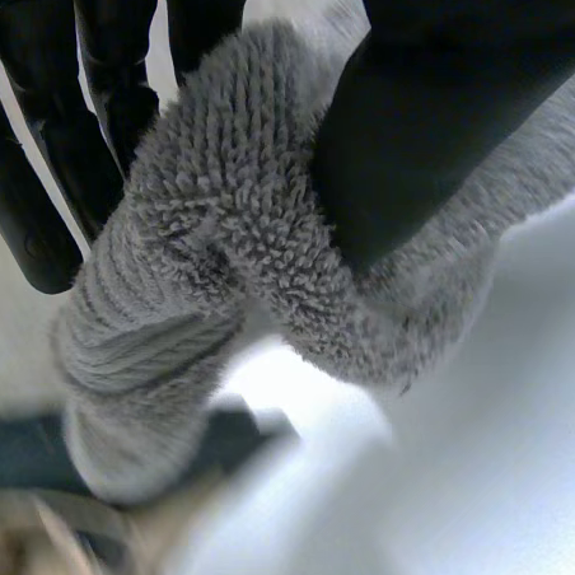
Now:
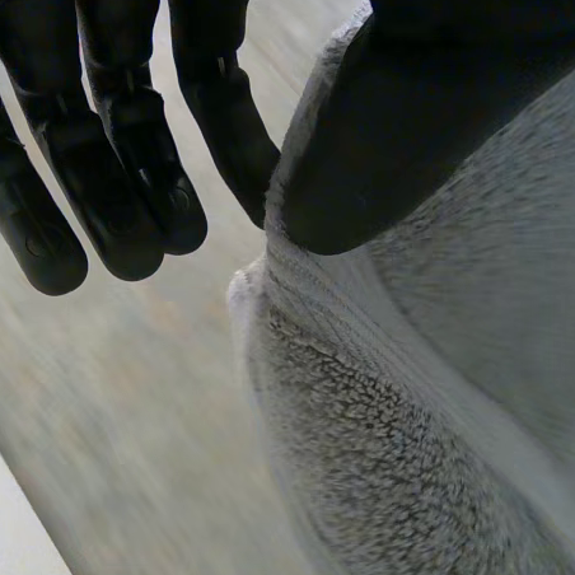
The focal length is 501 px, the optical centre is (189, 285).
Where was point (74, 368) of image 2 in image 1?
out of view
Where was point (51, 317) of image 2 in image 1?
out of view
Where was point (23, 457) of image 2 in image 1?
out of view
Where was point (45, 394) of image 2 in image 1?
out of view
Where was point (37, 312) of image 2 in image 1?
out of view
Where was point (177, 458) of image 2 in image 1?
out of view
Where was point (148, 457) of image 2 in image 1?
out of view
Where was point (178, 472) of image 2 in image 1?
out of view
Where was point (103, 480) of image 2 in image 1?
out of view
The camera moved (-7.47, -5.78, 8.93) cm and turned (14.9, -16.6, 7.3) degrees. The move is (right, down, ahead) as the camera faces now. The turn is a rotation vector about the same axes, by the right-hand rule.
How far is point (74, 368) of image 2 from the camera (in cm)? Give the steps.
Same point in image 1: out of view, so can't triangulate
Depth ≈ 57.4 cm
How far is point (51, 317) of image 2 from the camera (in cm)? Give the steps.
Same point in image 1: out of view, so can't triangulate
Depth ≈ 58.3 cm
